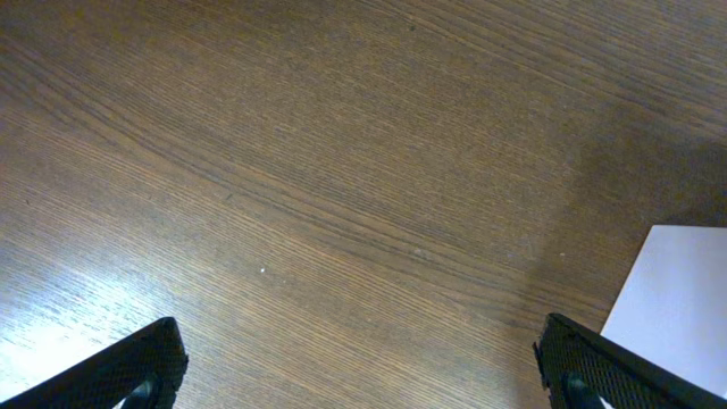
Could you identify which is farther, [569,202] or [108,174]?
[108,174]

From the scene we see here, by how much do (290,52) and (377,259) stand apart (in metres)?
0.167

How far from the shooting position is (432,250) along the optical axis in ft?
0.863

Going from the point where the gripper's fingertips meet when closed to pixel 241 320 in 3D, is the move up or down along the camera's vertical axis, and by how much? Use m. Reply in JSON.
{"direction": "down", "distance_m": 0.052}

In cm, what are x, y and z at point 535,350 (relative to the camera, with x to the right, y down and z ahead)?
(11.9, 10.1, 25.4)

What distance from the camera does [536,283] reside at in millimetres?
257

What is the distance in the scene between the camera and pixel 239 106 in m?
0.277

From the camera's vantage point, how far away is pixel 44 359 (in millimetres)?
282

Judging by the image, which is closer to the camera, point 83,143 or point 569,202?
point 569,202

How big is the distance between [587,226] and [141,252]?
327mm

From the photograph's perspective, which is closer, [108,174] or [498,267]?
[498,267]

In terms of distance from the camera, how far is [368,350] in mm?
264

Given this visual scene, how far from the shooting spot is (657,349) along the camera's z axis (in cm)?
20.4

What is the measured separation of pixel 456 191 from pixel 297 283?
133mm

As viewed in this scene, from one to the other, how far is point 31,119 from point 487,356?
39.1 cm

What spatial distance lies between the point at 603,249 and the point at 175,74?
1.112 feet

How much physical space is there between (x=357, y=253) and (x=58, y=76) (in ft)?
0.896

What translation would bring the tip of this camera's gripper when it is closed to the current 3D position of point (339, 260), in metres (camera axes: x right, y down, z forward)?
(-0.017, 0.006, 0.172)

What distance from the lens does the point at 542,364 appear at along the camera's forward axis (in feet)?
0.312

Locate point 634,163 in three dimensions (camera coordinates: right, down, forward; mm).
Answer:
(189, -29, 255)

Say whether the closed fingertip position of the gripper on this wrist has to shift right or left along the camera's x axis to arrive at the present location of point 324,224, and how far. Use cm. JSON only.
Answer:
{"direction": "left", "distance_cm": 2.8}

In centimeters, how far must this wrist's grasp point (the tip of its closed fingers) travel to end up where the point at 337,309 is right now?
17.7

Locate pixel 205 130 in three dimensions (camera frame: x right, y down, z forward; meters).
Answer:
(-0.120, -0.057, 0.278)

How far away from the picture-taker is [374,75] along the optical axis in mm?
270

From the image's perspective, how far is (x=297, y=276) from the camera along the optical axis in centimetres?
26.9
